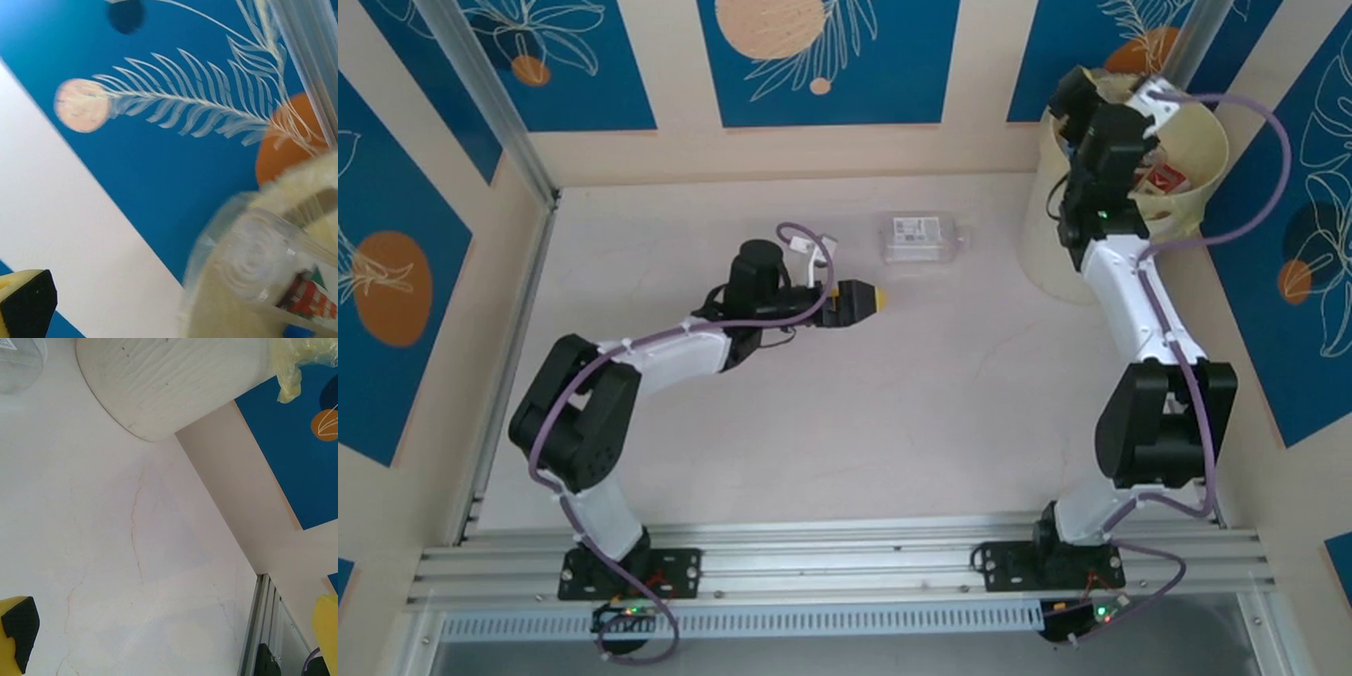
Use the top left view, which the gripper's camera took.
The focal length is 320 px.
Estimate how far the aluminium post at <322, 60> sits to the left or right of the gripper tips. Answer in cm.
13 cm to the right.

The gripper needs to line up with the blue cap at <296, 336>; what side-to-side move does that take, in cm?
8 cm to the right.

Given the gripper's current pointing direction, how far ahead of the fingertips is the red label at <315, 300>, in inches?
3 in.

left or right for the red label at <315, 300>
Right.

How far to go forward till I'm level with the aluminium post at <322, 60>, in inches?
12 in.

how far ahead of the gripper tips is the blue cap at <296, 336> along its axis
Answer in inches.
4 in.

